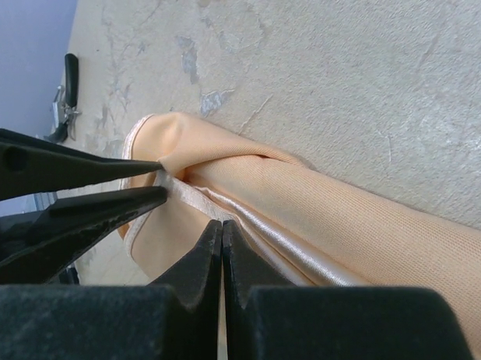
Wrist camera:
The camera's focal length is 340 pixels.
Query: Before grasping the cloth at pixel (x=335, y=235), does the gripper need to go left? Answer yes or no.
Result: No.
